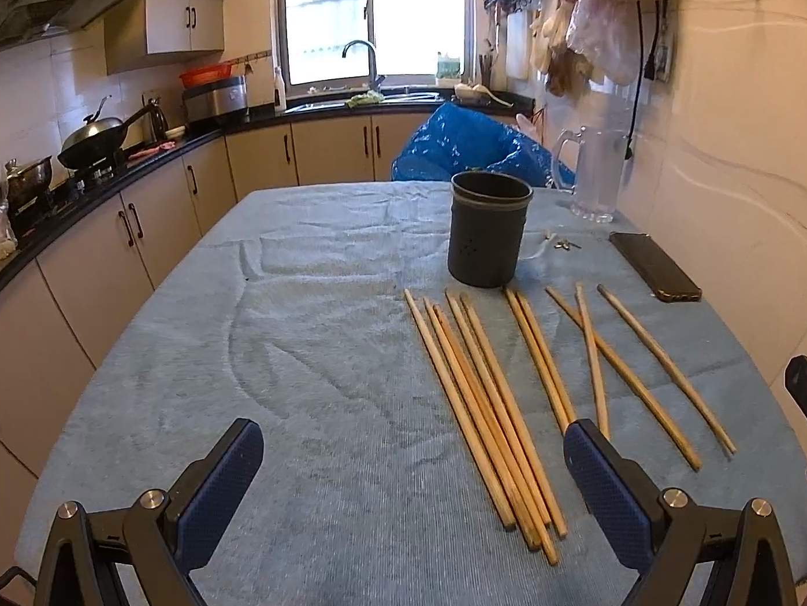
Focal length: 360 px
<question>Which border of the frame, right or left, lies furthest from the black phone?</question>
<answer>Left.</answer>
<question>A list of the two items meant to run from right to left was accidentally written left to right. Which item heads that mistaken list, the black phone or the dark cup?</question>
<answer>The dark cup.</answer>
